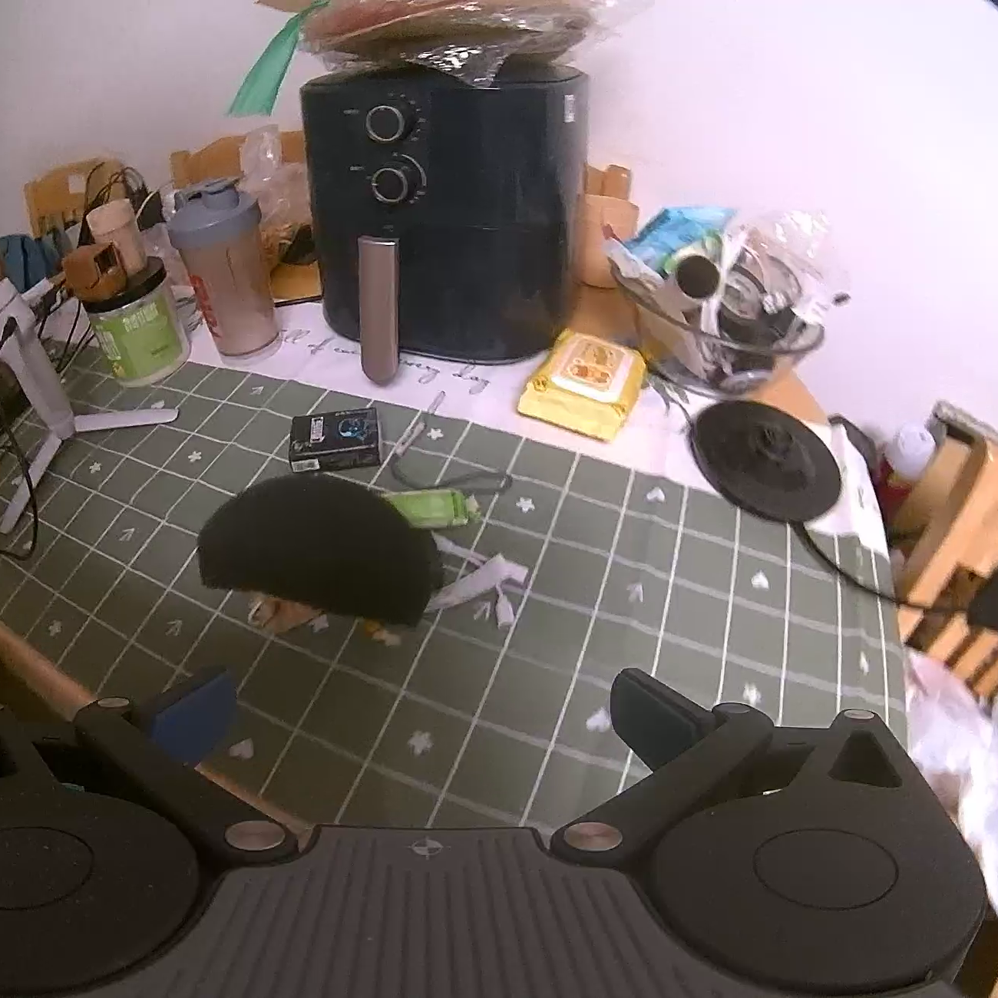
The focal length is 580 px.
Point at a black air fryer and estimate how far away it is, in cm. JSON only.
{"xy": [440, 181], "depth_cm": 39.9}
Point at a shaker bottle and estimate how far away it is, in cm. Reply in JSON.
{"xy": [213, 226], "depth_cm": 43.9}
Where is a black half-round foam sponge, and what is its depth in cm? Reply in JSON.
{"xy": [325, 542], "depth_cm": 30.1}
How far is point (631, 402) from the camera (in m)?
0.472
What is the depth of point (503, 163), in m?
0.383
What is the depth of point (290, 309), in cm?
64.4
